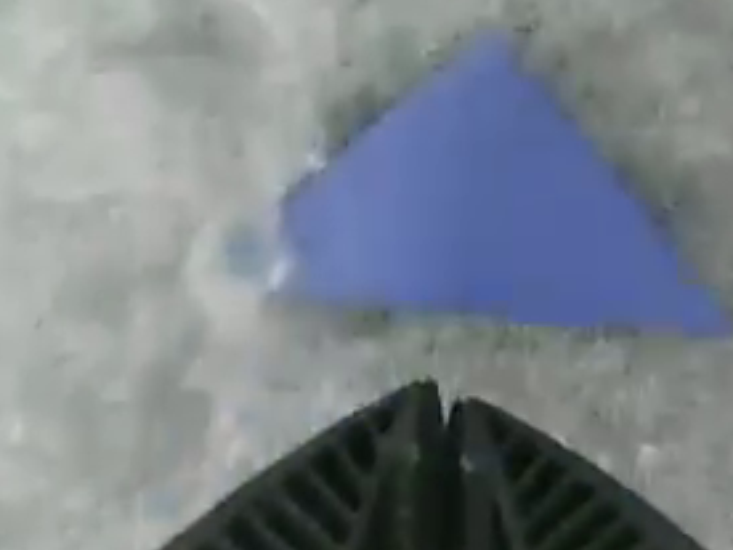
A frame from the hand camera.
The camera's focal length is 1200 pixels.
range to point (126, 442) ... 0.16 m.
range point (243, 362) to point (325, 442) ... 0.04 m.
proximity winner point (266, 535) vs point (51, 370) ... Point (266, 535).
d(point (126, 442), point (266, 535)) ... 0.06 m.
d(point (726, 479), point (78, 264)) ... 0.09 m.
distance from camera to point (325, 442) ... 0.12 m.
